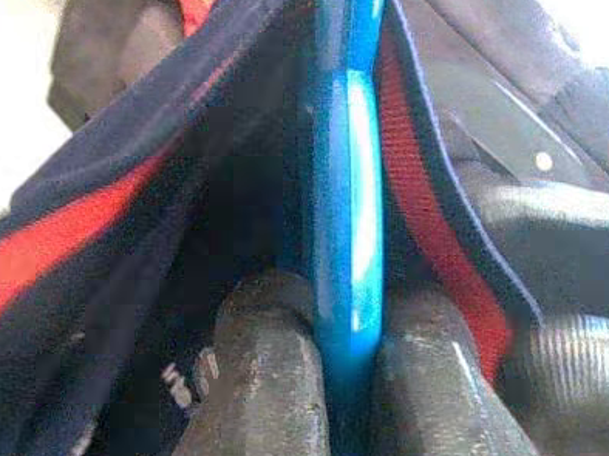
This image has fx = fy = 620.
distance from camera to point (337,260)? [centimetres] 7.6cm
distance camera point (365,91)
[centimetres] 8.8cm
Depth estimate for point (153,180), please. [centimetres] 10.2cm
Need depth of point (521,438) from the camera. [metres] 0.061m
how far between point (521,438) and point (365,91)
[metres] 0.050m
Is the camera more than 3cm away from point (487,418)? yep
